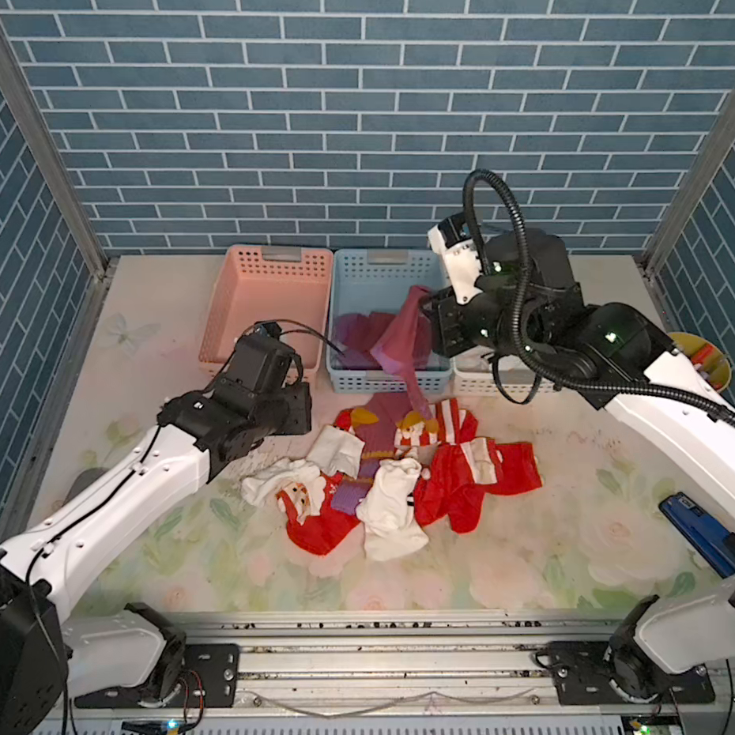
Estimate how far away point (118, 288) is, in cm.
120.2
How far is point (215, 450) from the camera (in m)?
0.559
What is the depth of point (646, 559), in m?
0.848
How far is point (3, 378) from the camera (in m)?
0.943
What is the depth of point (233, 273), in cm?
117.9
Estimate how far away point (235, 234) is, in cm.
122.2
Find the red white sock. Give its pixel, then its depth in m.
(457, 480), 0.894 m
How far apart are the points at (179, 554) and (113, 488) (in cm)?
42.6
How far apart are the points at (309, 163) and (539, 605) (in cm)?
81.1
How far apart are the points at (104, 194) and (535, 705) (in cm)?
109.4
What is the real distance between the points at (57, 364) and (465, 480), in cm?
79.2
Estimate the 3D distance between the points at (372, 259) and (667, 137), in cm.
58.0
